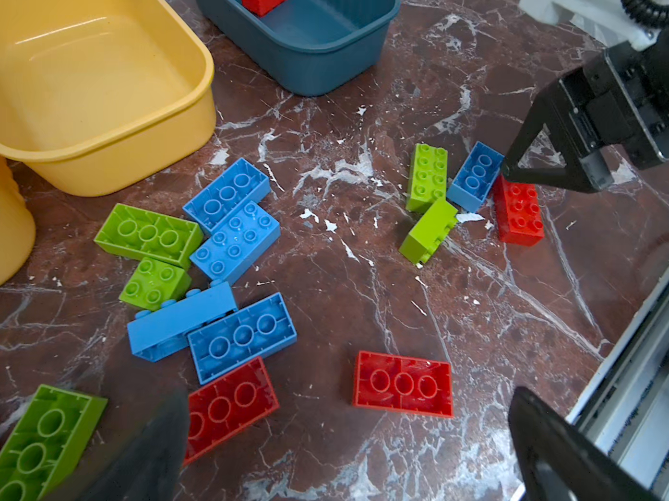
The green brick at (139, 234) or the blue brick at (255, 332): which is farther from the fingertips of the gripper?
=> green brick
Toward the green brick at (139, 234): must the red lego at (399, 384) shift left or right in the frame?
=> left
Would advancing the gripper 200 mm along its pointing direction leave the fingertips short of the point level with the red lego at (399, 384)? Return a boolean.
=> False
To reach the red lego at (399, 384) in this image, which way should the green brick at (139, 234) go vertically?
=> down
